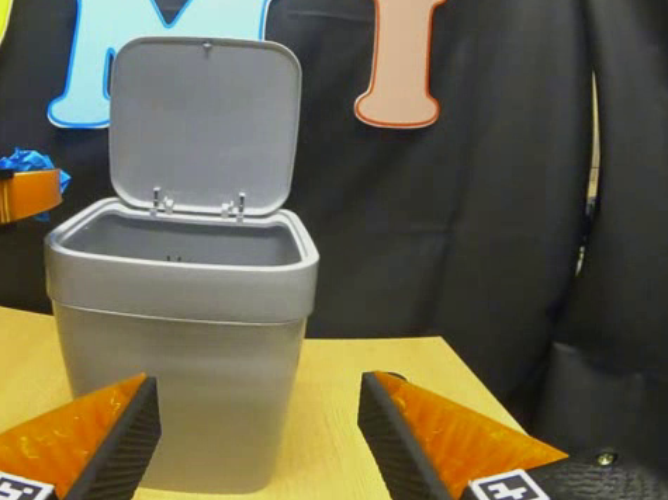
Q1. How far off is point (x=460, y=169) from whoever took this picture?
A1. 75.4 cm

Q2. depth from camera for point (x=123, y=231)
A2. 42.8 cm

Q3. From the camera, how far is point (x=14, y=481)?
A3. 6.5 cm

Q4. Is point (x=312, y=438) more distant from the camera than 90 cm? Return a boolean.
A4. false

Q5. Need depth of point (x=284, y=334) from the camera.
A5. 31.4 cm

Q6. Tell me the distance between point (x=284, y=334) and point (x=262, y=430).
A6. 11.3 cm

